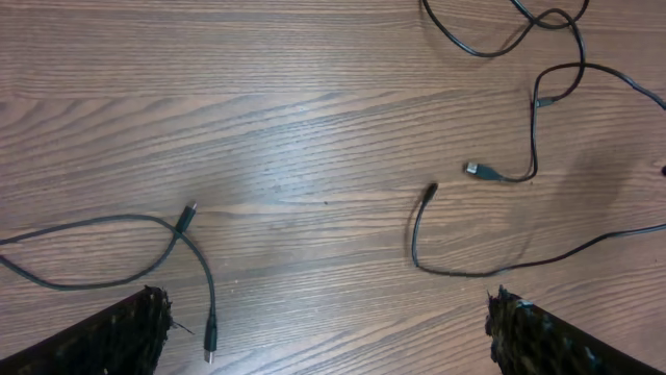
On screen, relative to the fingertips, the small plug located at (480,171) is higher.
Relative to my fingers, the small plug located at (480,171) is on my right.
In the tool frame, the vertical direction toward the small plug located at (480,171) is down.
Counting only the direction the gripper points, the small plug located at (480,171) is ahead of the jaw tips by 0.343 meters.
